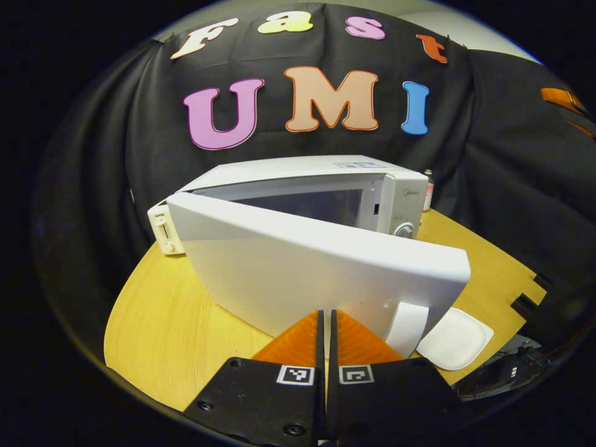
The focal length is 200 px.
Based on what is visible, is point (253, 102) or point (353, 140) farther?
point (353, 140)

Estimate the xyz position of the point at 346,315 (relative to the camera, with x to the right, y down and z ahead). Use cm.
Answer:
(3.3, 7.7, 12.8)

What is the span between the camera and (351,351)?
8.4 centimetres

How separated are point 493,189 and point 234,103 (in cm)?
117.5

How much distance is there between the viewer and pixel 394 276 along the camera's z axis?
102mm

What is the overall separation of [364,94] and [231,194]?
0.623m

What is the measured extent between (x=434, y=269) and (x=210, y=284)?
0.954ft

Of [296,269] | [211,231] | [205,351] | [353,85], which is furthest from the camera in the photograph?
[353,85]

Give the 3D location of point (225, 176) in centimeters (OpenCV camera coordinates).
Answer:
(-12.1, -8.6, 30.1)

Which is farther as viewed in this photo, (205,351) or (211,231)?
(205,351)

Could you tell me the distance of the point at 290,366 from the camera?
68 millimetres

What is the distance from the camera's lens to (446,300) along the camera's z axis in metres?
0.089

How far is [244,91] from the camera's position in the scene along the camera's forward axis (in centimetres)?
50.5

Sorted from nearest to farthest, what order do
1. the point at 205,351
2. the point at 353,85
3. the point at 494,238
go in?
the point at 205,351
the point at 353,85
the point at 494,238

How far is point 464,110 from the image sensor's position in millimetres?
540

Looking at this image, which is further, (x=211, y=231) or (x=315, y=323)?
(x=211, y=231)

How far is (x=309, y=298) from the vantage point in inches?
6.04

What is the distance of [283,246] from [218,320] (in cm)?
27.6

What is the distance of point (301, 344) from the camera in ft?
0.308

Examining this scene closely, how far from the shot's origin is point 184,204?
202 mm

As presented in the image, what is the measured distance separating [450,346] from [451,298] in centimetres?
24.7

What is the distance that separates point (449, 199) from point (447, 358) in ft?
3.058

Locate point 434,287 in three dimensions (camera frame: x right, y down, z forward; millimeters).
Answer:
(78, 43, 90)
